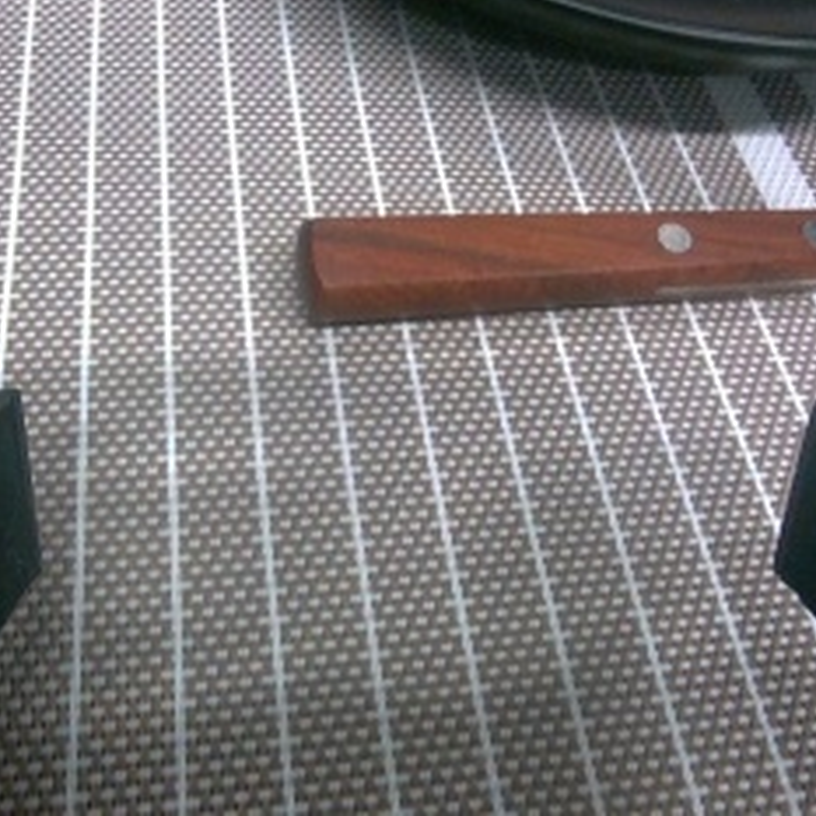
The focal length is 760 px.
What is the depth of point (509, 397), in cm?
12.0
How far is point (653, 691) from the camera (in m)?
0.101
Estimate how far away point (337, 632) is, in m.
0.101
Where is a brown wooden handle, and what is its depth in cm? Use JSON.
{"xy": [436, 264], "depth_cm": 12.2}
